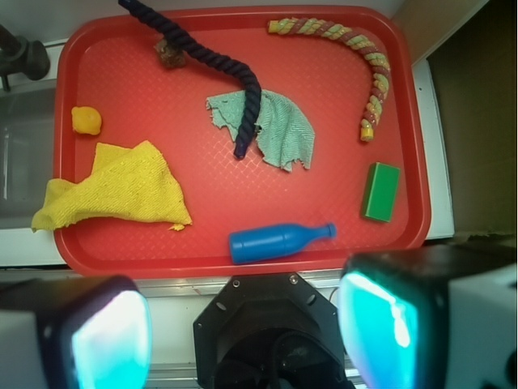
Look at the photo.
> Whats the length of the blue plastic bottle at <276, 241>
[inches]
4.9 inches.
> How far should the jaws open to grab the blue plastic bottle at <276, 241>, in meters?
0.034 meters.
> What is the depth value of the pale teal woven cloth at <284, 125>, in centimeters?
31.8 centimeters.
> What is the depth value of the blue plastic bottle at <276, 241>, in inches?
11.2 inches.
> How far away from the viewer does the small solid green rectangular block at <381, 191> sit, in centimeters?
30.7 centimeters.
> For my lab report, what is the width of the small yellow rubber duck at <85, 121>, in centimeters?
3.4 centimeters.
